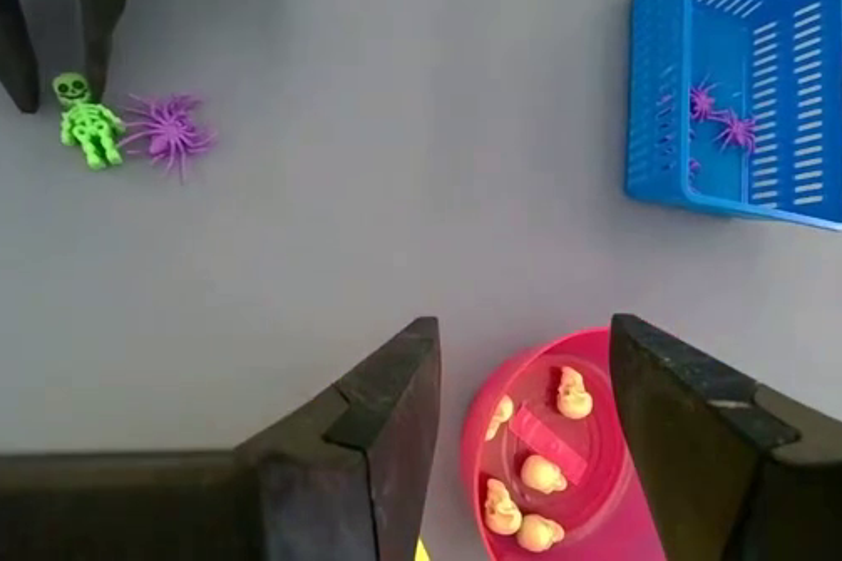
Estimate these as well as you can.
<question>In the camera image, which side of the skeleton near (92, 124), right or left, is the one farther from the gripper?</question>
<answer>left</answer>
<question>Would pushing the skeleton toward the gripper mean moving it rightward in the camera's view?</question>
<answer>yes</answer>
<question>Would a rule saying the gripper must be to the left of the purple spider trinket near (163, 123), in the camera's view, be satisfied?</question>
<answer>no</answer>
